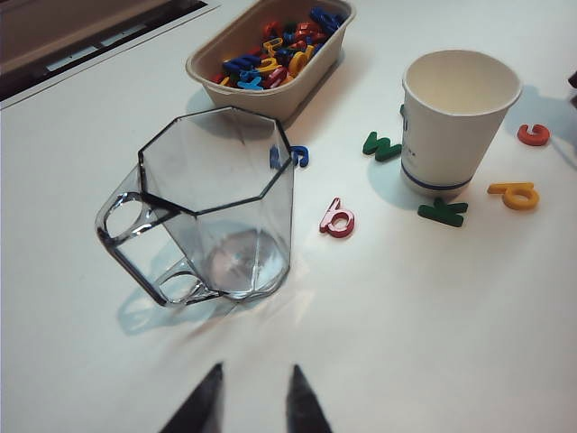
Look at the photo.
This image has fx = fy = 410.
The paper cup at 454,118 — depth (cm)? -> 24.7
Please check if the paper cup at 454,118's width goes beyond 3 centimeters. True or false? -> true
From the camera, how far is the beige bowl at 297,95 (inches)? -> 14.3
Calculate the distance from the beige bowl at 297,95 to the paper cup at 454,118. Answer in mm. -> 157
